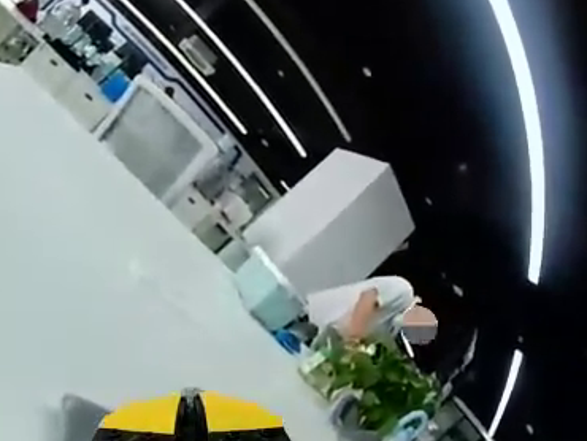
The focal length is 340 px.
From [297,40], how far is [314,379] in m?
3.468

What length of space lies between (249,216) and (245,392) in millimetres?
3187

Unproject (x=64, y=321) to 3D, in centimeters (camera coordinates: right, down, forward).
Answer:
(-16.8, 7.6, 20.1)

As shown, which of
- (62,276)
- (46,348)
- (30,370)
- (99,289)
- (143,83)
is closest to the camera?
(30,370)

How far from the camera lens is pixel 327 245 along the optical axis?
365.4 cm

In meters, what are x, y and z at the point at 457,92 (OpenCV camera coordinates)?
(1.351, -0.983, 2.290)

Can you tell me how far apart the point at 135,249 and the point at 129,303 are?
0.162 meters

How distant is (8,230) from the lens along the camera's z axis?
205 mm

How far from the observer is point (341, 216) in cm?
362.9

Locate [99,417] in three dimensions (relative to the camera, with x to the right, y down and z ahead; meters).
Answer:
(-0.114, 0.125, 0.157)

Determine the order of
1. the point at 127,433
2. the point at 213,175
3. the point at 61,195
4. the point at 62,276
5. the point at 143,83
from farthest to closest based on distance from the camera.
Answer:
the point at 213,175 → the point at 143,83 → the point at 61,195 → the point at 62,276 → the point at 127,433

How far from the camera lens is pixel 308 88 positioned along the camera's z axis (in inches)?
159.83

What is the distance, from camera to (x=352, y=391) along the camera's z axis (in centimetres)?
82.6

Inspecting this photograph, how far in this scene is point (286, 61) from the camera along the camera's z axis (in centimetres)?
389.9

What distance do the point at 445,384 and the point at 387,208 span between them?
2.286 meters

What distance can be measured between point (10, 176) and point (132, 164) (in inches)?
36.32

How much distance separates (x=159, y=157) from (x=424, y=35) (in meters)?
2.161

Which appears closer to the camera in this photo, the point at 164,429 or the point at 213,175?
the point at 164,429

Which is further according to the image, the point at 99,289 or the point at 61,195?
the point at 61,195

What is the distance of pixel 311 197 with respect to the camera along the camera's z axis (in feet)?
13.331

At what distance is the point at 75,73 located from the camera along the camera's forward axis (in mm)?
1881

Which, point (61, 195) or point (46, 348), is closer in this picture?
point (46, 348)

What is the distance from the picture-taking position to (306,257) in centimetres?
359.1
